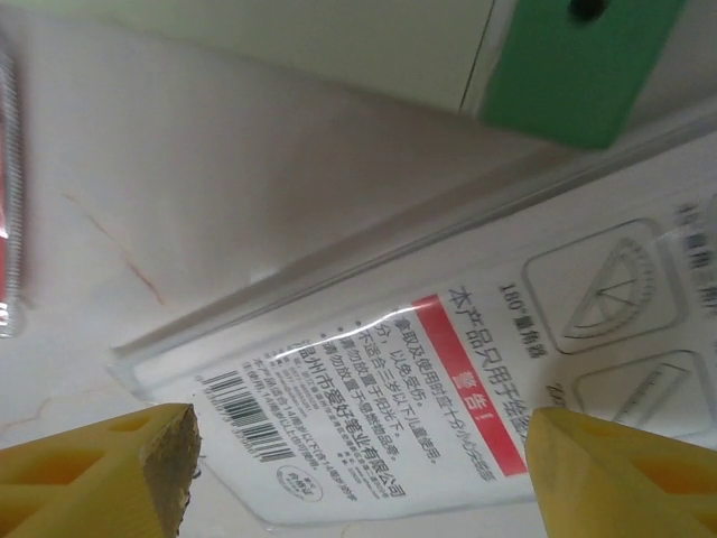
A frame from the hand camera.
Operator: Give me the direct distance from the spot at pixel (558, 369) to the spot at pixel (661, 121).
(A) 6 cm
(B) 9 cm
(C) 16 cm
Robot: A
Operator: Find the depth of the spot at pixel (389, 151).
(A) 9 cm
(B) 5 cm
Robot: A
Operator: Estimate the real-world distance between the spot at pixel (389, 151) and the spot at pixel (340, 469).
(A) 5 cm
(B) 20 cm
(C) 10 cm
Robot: C
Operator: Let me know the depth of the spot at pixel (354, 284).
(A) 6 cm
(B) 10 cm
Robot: B
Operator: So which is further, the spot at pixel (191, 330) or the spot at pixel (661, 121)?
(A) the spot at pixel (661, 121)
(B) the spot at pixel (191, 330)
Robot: B
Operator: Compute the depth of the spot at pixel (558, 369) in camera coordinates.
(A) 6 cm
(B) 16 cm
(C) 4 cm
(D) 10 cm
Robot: D
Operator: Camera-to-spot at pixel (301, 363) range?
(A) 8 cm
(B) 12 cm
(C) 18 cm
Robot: B
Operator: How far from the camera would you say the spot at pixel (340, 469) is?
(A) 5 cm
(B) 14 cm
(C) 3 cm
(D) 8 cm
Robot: B
